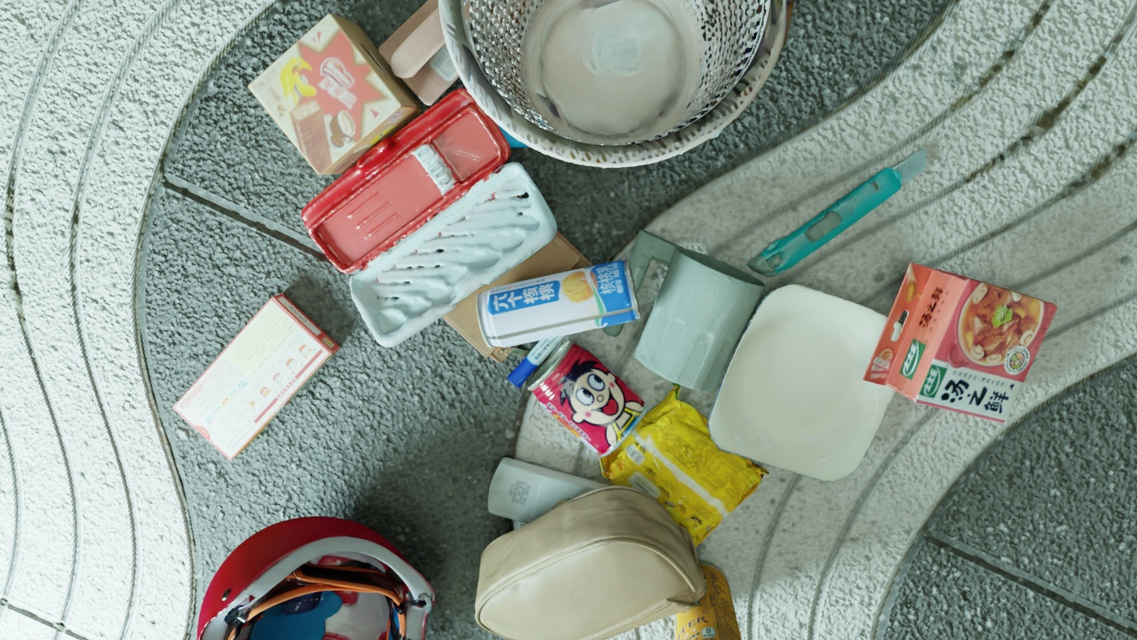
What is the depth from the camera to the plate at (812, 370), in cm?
73.0
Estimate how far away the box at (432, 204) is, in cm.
72.1
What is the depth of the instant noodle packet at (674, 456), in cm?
76.4
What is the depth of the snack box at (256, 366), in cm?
78.4
